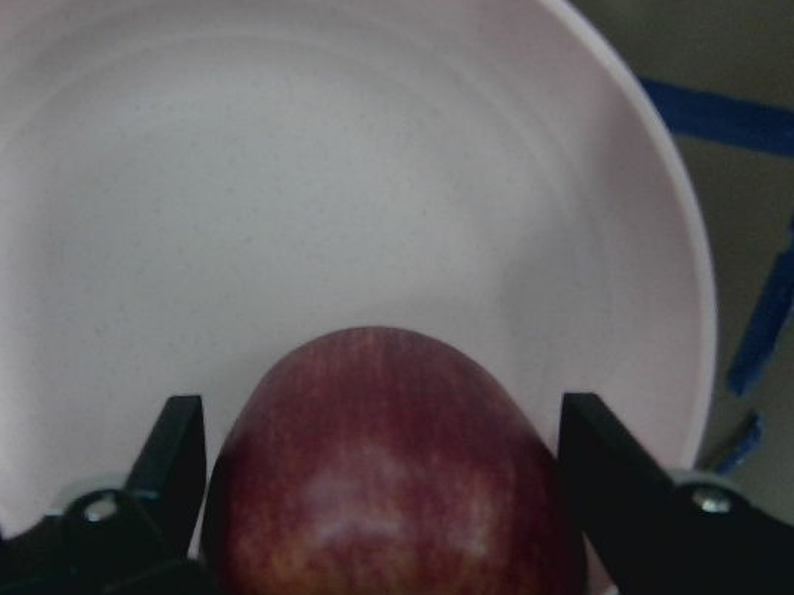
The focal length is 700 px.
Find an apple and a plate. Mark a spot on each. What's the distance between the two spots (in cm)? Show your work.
Apple: pixel (383, 480), depth ≈ 11.4 cm
Plate: pixel (168, 141), depth ≈ 15.5 cm
Offset across the image ≈ 7.7 cm
Depth offset = 15.5 − 11.4 = 4.1 cm
Total distance = √(offset across the image² + depth offset²) = √(7.7² + 4.1²) = 8.7 cm
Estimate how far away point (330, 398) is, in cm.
12.8
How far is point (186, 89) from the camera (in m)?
0.150
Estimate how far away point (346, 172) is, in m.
0.154
